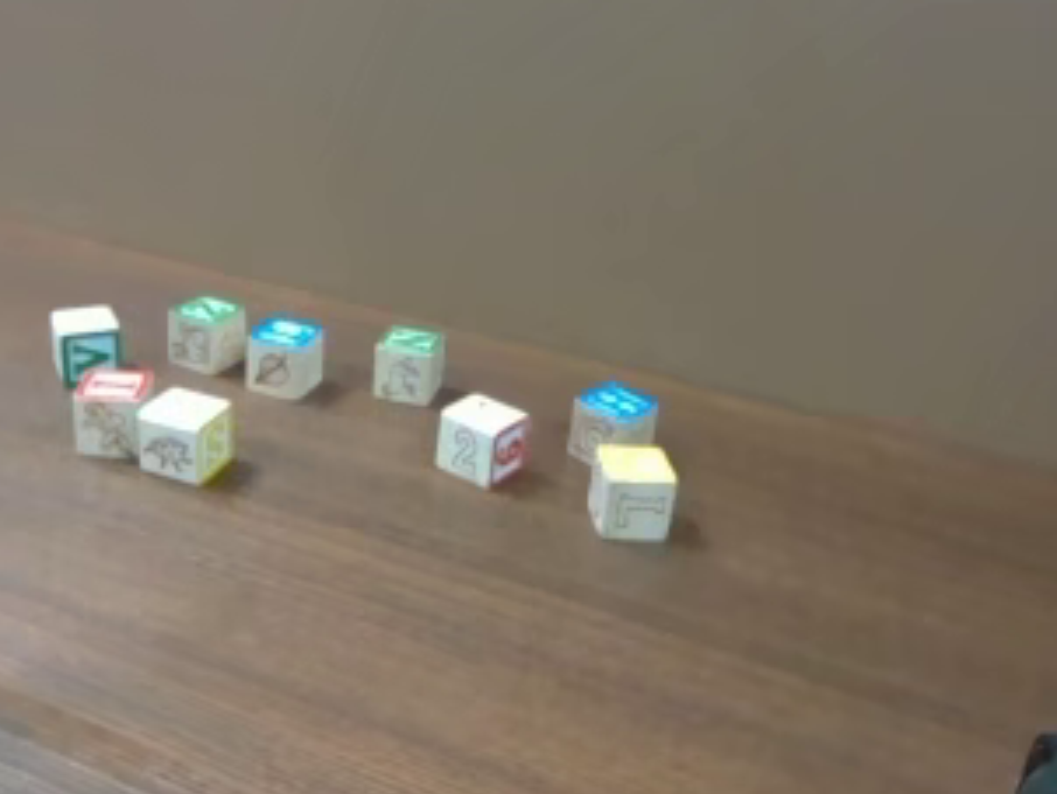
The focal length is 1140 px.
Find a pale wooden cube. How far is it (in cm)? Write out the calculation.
Location: (183, 421)
Edge pixels: (138, 437), (232, 437)
Apparent size = 232 − 138 = 94 px
True size ≈ 4.0 cm
Distance = focal length × true size ÷ apparent size = 1140 × 4.0 ÷ 94 = 48.5 cm
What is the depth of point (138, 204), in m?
0.757
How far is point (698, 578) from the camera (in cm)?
46.8
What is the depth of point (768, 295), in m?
0.617
